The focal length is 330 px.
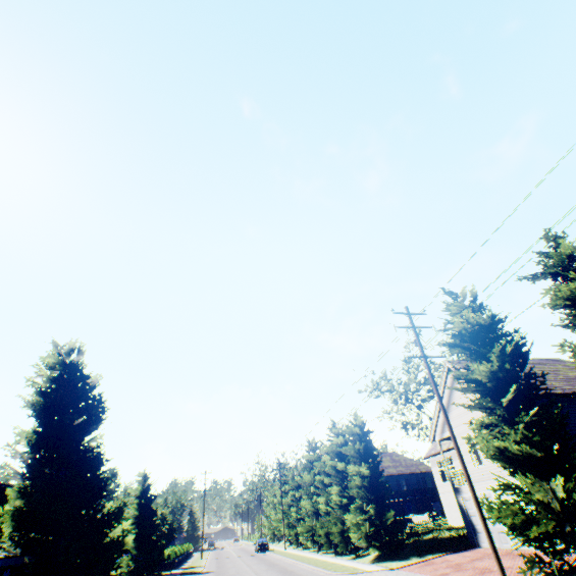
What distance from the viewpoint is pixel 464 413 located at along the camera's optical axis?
23193 mm

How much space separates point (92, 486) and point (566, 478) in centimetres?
2237

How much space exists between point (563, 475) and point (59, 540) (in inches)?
944

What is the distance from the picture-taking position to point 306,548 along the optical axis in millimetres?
45190

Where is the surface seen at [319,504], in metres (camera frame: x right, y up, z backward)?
(3.55, -23.99, -36.01)

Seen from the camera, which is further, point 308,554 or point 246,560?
point 246,560

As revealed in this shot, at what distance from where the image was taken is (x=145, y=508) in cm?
3732

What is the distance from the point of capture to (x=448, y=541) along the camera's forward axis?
23.4 meters

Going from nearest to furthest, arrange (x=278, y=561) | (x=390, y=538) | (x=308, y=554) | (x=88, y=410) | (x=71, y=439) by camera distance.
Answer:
(x=71, y=439) → (x=88, y=410) → (x=390, y=538) → (x=278, y=561) → (x=308, y=554)

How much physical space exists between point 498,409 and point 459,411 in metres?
11.1

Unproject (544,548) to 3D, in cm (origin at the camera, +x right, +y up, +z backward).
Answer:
(907, -923, -1143)

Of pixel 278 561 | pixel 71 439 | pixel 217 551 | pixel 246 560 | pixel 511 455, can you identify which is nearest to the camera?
pixel 511 455

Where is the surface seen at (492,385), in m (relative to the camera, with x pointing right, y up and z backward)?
(8.93, -4.29, -14.12)

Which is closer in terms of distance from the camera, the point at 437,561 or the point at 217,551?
the point at 437,561

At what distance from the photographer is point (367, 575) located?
63.2ft

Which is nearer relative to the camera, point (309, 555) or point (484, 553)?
point (484, 553)

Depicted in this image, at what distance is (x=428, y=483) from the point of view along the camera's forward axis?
61540 millimetres

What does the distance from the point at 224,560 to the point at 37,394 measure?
3853 cm

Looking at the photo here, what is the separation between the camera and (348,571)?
21187mm

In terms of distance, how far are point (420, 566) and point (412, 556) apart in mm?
3579

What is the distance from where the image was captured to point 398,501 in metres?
52.3

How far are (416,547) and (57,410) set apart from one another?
26.2 metres

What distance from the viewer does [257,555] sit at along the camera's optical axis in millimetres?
45668
